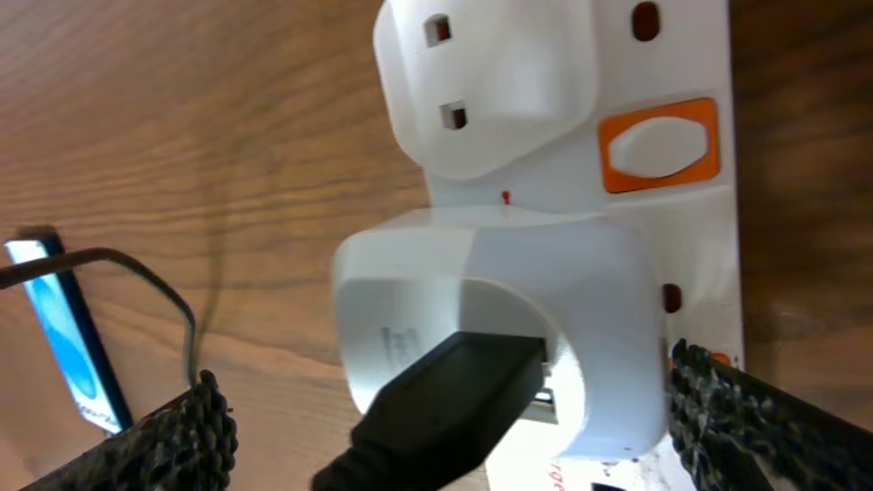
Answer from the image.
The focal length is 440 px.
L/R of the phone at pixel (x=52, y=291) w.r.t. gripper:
Left
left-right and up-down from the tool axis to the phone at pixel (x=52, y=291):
Left by 26.8 centimetres / down by 8.7 centimetres
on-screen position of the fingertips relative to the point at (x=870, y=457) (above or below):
Above
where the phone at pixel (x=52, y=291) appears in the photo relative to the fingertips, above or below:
Above
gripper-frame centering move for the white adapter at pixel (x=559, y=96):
Right by 2.5 centimetres / up by 6.1 centimetres
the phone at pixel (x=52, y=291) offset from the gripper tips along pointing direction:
19.2 centimetres
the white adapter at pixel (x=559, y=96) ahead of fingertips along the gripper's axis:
1.8 centimetres
